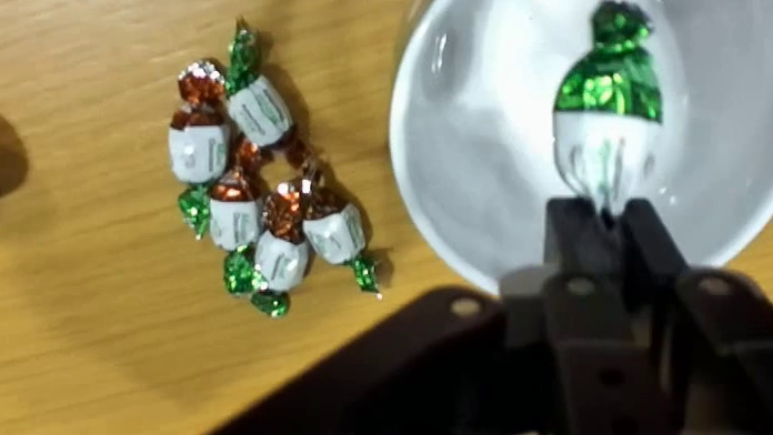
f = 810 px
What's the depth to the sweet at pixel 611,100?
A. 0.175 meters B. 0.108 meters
A.
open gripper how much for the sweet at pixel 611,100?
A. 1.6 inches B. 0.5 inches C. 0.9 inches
C.
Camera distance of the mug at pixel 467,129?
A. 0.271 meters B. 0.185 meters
A.
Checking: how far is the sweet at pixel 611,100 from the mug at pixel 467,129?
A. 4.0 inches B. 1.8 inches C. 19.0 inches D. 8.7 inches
A.
